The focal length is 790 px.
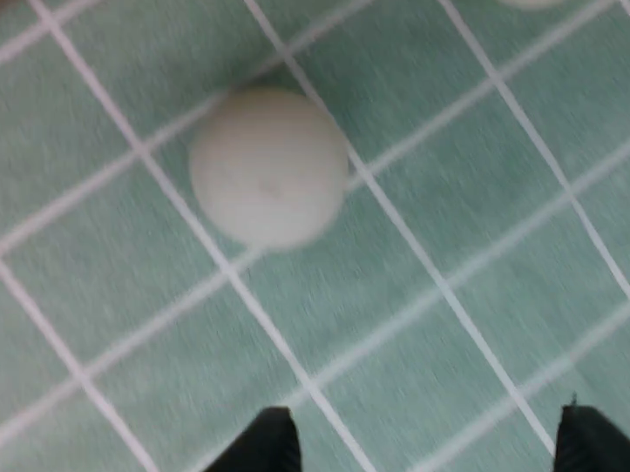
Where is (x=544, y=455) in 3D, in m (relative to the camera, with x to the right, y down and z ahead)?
(0.068, 0.065, 0.225)

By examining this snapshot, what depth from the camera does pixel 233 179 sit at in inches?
7.38

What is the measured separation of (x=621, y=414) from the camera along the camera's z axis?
0.745ft

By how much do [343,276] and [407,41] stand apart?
70 millimetres

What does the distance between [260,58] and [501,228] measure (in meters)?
0.084

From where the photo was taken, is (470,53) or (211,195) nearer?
(211,195)

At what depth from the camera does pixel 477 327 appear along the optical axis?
226 millimetres

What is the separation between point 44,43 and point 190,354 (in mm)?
91

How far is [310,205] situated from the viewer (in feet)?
0.626

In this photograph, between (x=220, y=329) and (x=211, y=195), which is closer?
(x=211, y=195)

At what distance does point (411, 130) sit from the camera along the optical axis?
0.227 meters

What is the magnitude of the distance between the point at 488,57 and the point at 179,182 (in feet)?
0.314

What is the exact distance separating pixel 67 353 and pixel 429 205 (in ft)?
0.351

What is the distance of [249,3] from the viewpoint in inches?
8.91

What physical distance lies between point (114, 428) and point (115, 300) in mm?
35

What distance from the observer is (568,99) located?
9.07 inches

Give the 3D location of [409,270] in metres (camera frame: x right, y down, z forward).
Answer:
(0.027, 0.010, 0.226)

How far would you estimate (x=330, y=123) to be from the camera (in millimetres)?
200

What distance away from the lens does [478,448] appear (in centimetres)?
22.4

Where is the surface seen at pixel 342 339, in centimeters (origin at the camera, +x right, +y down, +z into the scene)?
(0.8, 2.9, 22.4)

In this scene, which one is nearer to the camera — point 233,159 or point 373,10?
point 233,159
